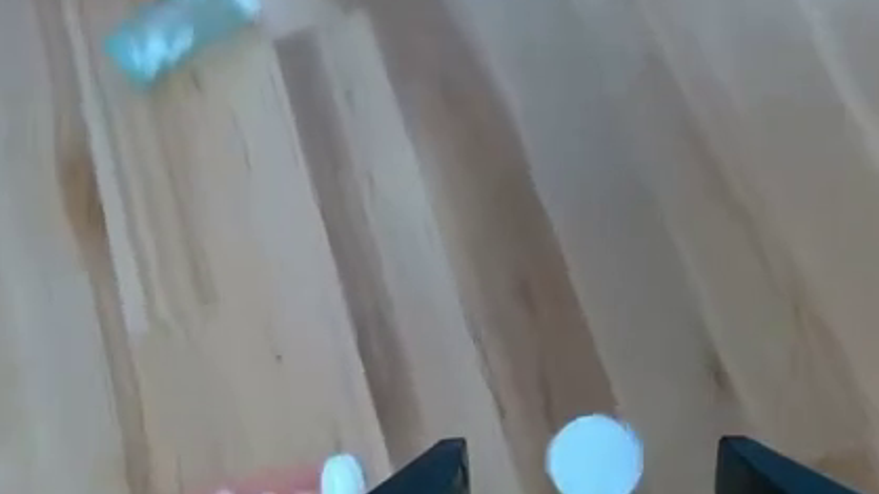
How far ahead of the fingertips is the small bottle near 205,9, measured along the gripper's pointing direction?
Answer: ~23.3 cm.
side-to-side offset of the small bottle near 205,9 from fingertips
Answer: 15.8 cm to the left.
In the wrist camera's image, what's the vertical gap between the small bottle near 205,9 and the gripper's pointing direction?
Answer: 9.0 cm up.
